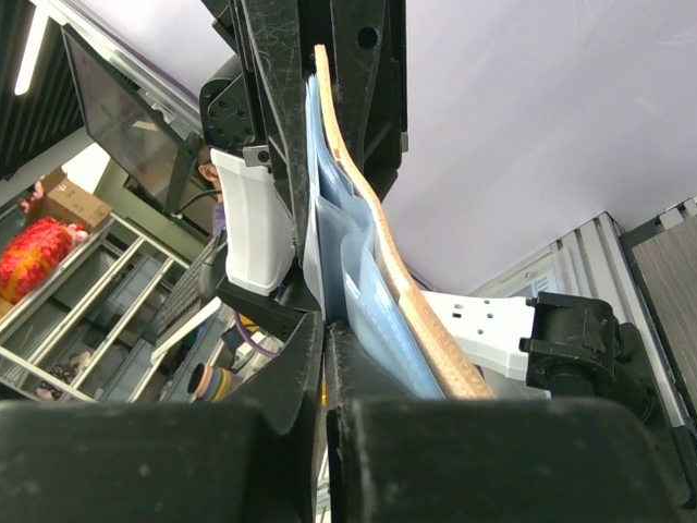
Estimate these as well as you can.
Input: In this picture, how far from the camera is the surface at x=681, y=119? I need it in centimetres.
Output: 58.1 centimetres
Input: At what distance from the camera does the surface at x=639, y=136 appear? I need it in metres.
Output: 0.603 metres
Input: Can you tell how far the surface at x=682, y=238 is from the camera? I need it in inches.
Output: 21.5 inches
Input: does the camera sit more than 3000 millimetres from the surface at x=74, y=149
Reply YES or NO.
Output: YES
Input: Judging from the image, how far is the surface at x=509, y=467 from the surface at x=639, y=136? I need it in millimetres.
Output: 695 millimetres
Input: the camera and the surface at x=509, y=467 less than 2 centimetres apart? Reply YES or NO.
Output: NO
